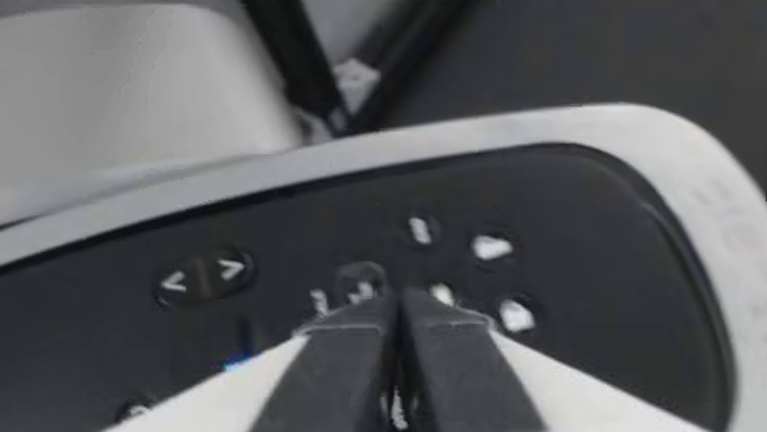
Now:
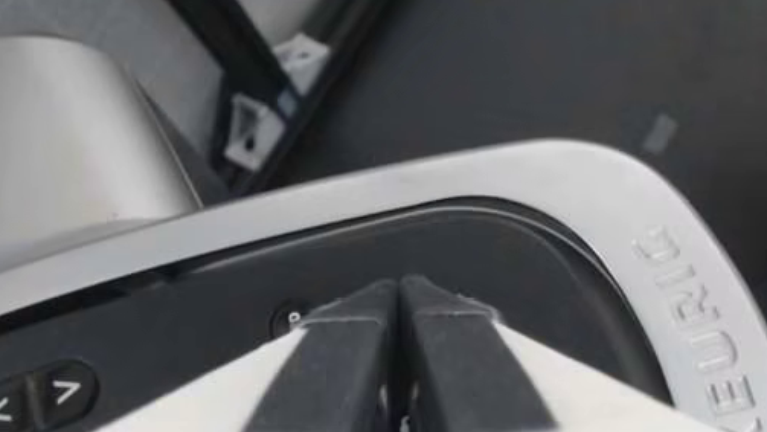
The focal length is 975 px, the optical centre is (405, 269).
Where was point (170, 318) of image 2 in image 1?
[313, 218]
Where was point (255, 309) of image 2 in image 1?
[383, 215]
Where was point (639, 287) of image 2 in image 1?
[695, 221]
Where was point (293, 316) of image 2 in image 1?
[414, 223]
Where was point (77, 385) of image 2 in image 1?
[240, 265]
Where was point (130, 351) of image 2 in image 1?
[279, 243]
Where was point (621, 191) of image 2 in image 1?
[682, 145]
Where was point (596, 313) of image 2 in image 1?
[661, 236]
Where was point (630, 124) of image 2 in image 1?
hidden
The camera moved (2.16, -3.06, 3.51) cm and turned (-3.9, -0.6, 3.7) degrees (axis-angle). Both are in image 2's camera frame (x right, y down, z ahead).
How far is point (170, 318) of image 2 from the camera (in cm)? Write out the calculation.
In image 1: (313, 218)
Lens distortion: small
Without the rotation = (313, 218) rotated by (3.9, 0.6, -3.7) degrees = (318, 157)
Parallax in y = 157 - 318 = -161 px
Pixels from centre = 157 - 269 = -112 px
Depth = (focal length × move down - pixels from centre × move ahead) / parallax = (975 × (-3.06) - (-112) × 3.51) / (-161) = (-2983.5 - (-393.12)) / (-161) = -2590.38 / (-161) = 16.1 cm
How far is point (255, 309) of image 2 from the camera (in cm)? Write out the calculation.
In image 1: (383, 215)
Lens distortion: small
Without the rotation = (383, 215) rotated by (3.9, 0.6, -3.7) degrees = (387, 149)
Parallax in y = 149 - 309 = -160 px
Pixels from centre = 149 - 269 = -120 px
Depth = (focal length × move down - pixels from centre × move ahead) / parallax = (975 × (-3.06) - (-120) × 3.51) / (-160) = (-2983.5 - (-421.2)) / (-160) = -2562.3 / (-160) = 16.0 cm
